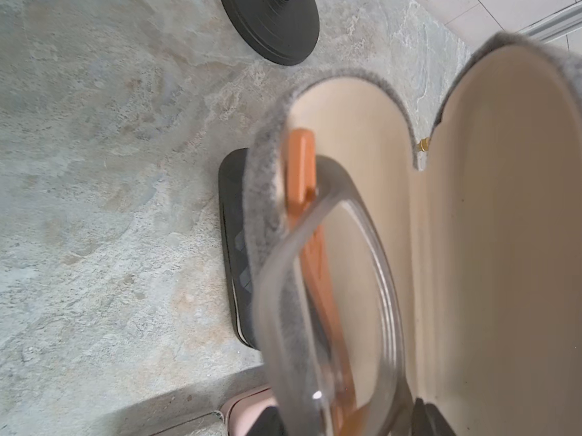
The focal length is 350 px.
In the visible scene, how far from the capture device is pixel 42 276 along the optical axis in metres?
0.235

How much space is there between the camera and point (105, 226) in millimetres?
257

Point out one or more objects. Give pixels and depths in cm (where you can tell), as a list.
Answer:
- black stand [269, 8]: 34.4 cm
- glasses case [504, 243]

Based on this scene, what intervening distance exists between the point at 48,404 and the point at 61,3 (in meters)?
0.236

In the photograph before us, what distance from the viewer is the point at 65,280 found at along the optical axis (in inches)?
9.49

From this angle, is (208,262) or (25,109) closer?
(25,109)

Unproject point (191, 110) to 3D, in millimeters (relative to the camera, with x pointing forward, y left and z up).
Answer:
(301, 77, 82)

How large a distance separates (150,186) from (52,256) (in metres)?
0.071

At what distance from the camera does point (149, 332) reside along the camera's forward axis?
0.262 metres

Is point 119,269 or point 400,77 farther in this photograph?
point 400,77

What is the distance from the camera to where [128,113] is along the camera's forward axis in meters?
0.274

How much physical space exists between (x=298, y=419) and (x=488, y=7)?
720 mm

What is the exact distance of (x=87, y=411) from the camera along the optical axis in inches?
9.36

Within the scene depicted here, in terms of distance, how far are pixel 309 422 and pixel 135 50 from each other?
0.935ft

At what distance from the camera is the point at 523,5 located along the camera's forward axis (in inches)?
21.90

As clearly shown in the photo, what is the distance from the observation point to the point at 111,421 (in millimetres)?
244

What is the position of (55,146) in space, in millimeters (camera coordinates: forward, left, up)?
(247, 143, 42)

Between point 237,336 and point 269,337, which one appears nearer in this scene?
point 269,337
